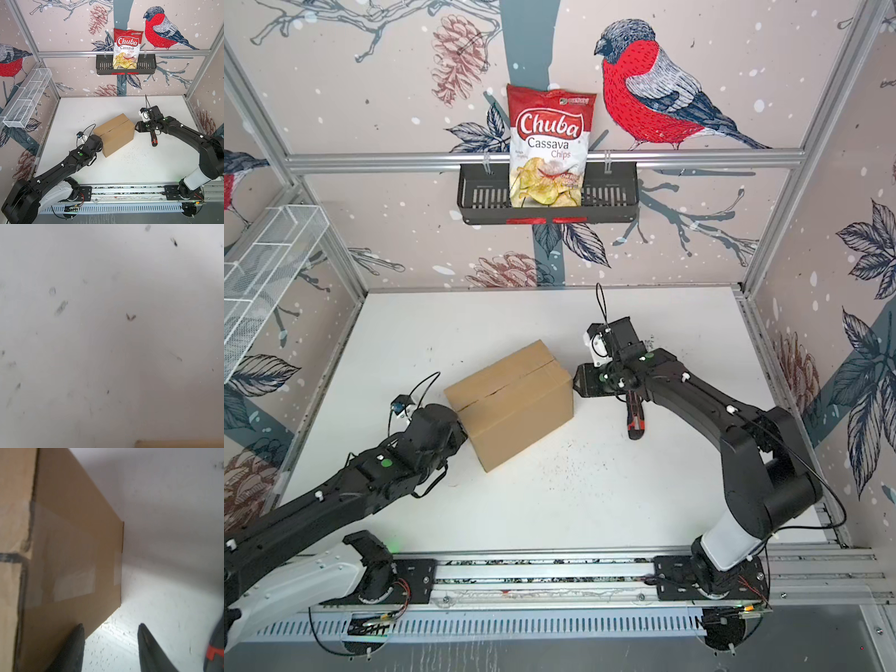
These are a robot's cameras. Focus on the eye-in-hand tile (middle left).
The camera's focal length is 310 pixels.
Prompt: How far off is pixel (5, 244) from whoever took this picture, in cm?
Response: 19.5 cm

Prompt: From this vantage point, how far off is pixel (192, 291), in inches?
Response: 9.7 in

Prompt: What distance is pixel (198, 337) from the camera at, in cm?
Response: 23.5 cm

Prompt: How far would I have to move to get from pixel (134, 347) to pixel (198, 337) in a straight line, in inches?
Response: 2.2 in

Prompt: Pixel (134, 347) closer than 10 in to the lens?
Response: Yes

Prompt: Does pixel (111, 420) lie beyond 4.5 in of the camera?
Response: Yes

